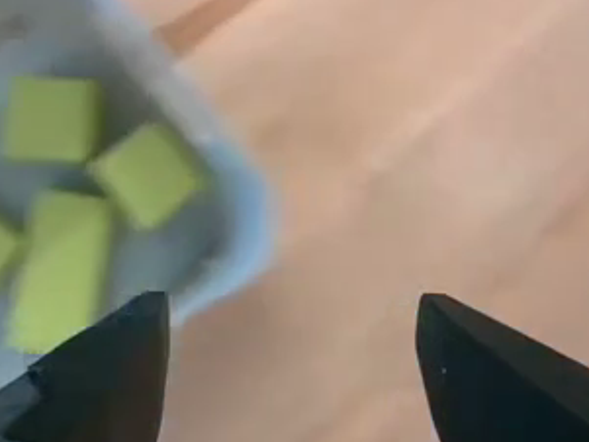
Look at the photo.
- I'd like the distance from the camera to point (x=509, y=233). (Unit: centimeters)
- 27.2 centimeters
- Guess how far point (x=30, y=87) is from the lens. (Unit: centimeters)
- 21.8 centimeters
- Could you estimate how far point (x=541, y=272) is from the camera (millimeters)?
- 273 millimeters
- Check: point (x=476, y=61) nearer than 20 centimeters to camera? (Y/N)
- N
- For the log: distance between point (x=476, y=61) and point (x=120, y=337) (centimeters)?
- 23.1 centimeters
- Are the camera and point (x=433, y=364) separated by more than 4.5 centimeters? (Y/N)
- Y
